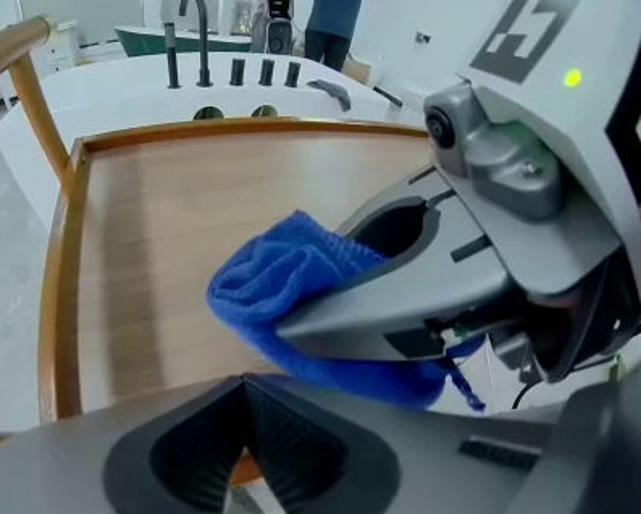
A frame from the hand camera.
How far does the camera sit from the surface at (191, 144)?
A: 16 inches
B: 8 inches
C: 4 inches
B
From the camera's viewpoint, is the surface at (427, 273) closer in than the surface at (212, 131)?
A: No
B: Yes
B
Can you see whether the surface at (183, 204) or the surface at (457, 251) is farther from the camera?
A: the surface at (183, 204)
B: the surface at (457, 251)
A
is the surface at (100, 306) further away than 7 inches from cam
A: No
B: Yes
A
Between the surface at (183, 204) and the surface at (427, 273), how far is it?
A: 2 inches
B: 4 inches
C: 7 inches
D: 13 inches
C
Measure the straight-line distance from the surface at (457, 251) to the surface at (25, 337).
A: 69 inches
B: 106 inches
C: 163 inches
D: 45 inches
D
